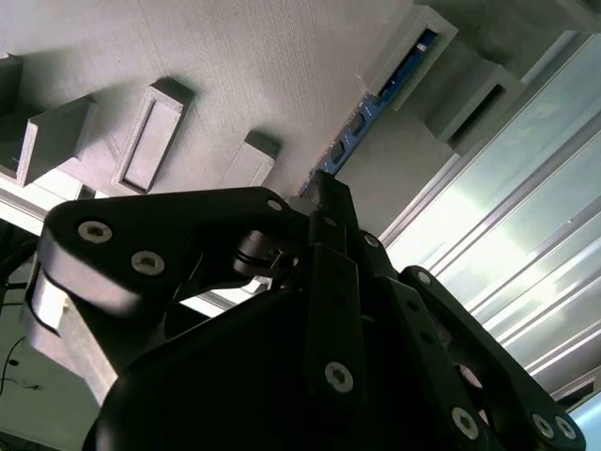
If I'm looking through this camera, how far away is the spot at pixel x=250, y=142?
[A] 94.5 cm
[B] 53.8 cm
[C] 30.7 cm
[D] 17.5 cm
D
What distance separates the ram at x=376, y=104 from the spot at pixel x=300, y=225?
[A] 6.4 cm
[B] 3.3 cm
A
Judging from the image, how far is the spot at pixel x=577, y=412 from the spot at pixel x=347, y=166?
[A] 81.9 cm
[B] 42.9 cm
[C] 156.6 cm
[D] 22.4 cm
D
